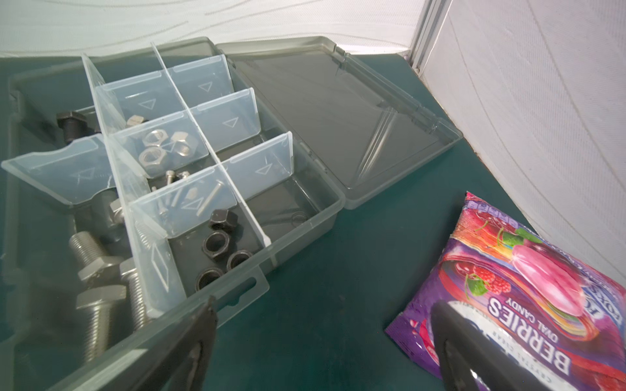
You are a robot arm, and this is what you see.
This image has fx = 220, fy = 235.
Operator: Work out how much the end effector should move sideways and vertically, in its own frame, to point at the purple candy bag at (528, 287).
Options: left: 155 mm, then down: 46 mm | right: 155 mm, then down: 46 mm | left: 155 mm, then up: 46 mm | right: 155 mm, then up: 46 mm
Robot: right: 155 mm, then down: 46 mm
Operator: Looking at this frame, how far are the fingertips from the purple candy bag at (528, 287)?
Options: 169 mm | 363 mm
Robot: 169 mm
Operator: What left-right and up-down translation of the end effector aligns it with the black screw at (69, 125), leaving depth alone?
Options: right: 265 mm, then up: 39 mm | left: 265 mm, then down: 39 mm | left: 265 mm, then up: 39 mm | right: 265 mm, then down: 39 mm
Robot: left: 265 mm, then up: 39 mm
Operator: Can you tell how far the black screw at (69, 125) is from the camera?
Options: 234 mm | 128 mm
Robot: 234 mm
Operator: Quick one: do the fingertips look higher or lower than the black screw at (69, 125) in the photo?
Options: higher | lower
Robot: lower
